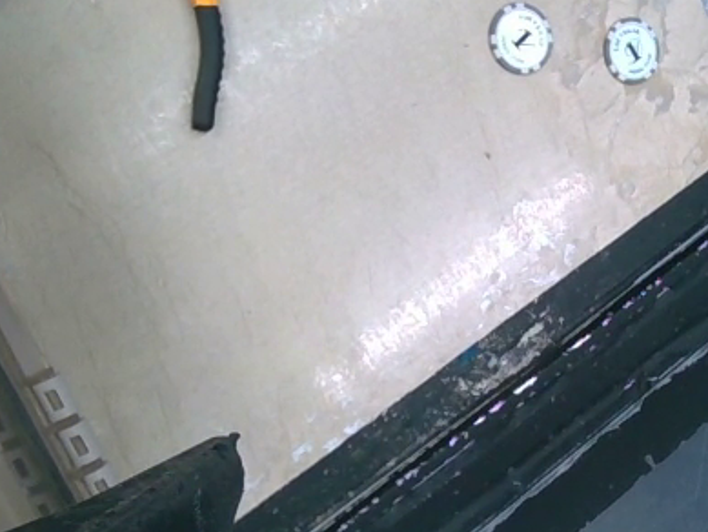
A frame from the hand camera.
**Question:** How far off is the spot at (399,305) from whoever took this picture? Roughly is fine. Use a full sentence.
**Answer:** The distance from the camera to the spot at (399,305) is 462 mm.

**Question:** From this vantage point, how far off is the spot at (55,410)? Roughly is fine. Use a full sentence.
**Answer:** The photo places the spot at (55,410) at a depth of 315 mm.

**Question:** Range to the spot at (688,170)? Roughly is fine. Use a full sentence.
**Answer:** Looking through the camera, the spot at (688,170) is about 499 mm away.

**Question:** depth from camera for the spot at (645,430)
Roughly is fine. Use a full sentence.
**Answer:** The spot at (645,430) is at a depth of 500 mm.

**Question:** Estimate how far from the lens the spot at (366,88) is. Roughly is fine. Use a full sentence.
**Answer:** The spot at (366,88) appears at a camera distance of 446 mm.

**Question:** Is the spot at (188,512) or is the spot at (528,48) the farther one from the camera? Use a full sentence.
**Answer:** Checking the spot at (188,512) against the spot at (528,48), the farther from the camera turns out to be the spot at (528,48).

